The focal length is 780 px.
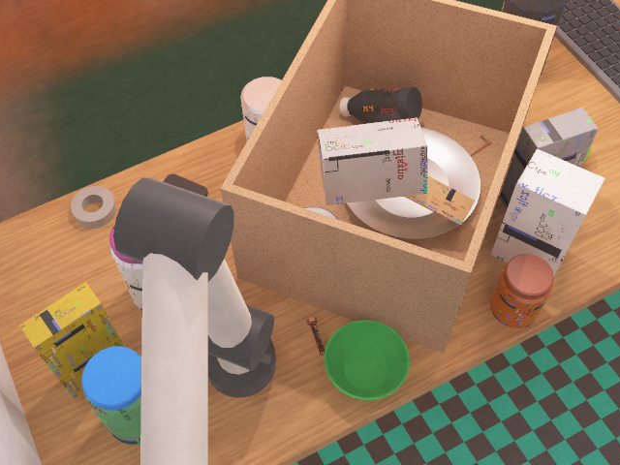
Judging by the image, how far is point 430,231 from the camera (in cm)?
110.7

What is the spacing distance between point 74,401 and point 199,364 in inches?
17.49

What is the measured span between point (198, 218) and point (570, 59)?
89.6 cm

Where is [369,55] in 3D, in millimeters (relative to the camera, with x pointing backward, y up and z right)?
(-1196, 271, 91)

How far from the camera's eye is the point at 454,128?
4.013 ft

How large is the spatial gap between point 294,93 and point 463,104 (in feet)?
1.03

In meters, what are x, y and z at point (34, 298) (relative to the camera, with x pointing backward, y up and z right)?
(-1.078, -0.093, -0.387)

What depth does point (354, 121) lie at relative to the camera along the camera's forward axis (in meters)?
1.23

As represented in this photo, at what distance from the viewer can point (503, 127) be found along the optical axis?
1211mm

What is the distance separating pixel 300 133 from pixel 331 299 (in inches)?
9.89

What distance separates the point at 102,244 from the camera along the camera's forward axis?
1.12 metres

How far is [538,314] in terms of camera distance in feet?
3.36

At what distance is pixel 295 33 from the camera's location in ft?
4.52

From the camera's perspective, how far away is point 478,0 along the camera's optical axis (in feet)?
5.14

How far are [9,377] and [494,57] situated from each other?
0.79 meters

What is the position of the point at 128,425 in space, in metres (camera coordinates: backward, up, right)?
(-0.898, -0.225, -0.211)

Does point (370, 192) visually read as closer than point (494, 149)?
Yes

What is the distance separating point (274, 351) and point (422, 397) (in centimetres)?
71.9

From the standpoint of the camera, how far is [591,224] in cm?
113.0
